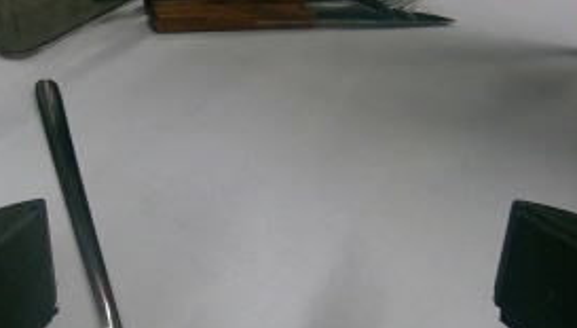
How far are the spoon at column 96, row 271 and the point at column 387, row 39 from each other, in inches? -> 9.0 inches
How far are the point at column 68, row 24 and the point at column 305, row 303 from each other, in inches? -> 7.0 inches
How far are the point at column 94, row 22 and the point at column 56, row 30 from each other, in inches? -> 1.1 inches
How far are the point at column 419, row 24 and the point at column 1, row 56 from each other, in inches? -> 10.0 inches
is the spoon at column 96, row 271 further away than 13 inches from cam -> no
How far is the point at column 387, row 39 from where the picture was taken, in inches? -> 11.7 inches
